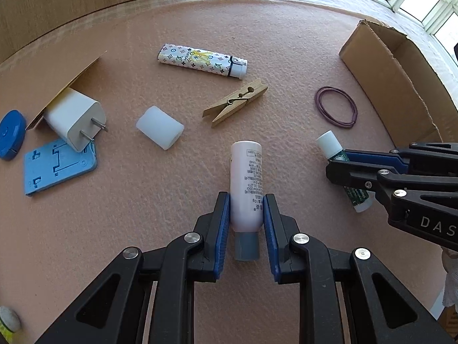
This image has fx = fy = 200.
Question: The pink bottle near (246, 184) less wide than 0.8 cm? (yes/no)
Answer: no

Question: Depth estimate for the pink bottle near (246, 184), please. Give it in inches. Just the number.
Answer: 4.4

